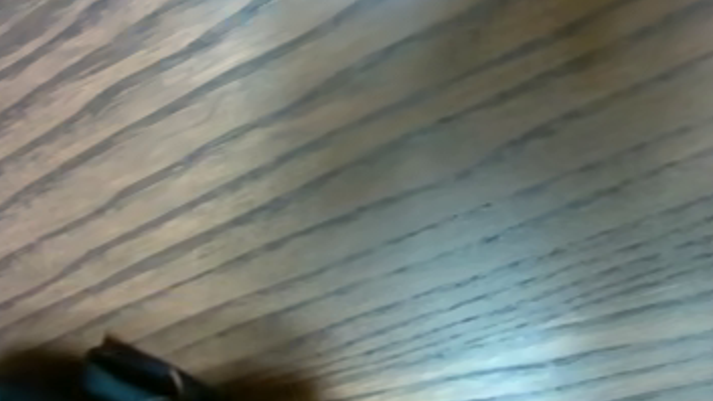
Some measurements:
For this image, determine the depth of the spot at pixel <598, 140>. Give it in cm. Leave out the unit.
14.0
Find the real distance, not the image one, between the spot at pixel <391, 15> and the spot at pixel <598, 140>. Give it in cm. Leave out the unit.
5.1
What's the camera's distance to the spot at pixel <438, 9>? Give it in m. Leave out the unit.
0.136
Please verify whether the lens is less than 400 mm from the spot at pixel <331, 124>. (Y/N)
Y
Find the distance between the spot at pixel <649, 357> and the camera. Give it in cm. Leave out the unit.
16.0
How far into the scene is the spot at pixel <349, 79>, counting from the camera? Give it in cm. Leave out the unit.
14.6
